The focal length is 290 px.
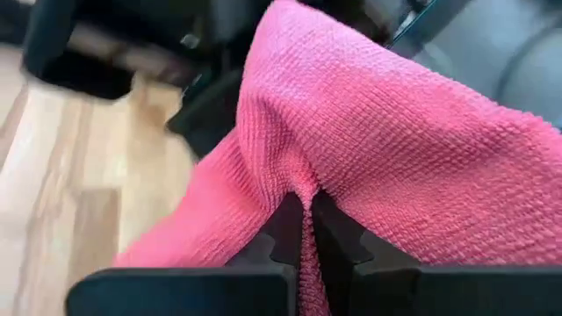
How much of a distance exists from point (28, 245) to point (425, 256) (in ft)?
0.885

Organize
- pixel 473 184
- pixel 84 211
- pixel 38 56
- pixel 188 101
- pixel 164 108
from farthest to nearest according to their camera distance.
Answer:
pixel 164 108 → pixel 84 211 → pixel 188 101 → pixel 38 56 → pixel 473 184

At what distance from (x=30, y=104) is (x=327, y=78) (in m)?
0.336

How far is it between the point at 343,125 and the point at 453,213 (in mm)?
39

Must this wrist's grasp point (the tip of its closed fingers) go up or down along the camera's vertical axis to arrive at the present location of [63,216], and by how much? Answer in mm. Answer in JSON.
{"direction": "down", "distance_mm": 30}

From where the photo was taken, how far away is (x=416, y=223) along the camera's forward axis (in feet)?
0.267

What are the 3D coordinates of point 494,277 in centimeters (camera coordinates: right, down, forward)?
(2.7, 1.5, 3.5)

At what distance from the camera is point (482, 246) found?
2.98 inches

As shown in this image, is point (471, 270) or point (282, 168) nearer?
point (471, 270)

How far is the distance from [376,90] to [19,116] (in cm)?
34.1

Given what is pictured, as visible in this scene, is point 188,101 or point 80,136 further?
point 80,136

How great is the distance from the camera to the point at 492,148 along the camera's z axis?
2.91 inches

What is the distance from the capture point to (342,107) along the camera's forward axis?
8.7 cm

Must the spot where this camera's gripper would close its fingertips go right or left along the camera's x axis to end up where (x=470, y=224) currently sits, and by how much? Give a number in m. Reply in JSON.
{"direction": "right", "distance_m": 0.041}

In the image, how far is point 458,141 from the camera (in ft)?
0.247

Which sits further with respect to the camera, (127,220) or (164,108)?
(164,108)

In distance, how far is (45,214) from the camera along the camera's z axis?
23.1cm

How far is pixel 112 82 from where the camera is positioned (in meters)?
0.127

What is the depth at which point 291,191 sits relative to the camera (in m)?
0.102

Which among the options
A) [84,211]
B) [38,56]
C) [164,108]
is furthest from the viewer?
[164,108]

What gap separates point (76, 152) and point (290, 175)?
273mm

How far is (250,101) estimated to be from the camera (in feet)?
0.320

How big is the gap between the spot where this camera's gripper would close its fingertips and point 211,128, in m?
0.060

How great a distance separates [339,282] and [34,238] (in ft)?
0.837

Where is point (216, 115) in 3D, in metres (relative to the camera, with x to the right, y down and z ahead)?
(-0.029, -0.020, 0.133)

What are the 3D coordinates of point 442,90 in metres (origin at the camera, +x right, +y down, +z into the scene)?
(0.046, -0.019, 0.080)

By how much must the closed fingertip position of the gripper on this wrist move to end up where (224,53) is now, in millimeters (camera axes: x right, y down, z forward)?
(-34, -63, 13)
